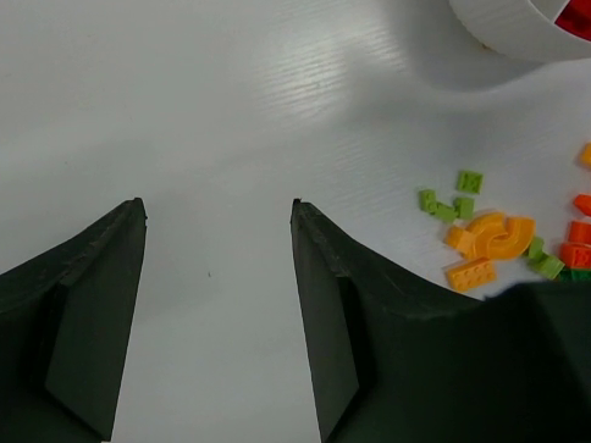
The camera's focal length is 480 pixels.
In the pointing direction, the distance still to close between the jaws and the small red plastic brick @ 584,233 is 4 inches.
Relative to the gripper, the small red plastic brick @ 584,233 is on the right.
